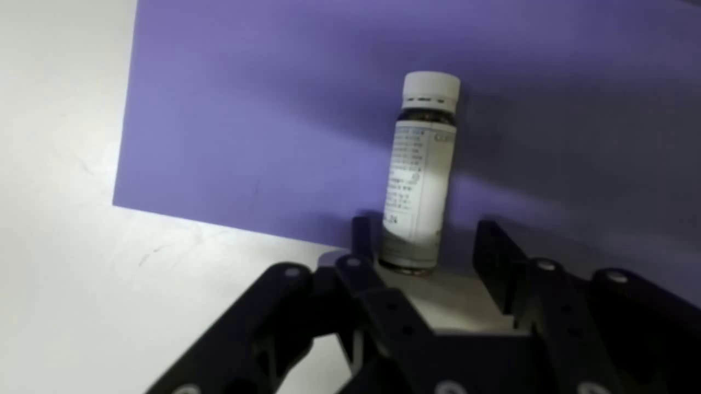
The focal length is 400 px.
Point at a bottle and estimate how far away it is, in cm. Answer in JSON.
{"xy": [419, 180], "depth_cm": 16.2}
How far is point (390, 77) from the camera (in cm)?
17.4
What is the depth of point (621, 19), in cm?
17.7
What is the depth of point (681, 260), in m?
0.189
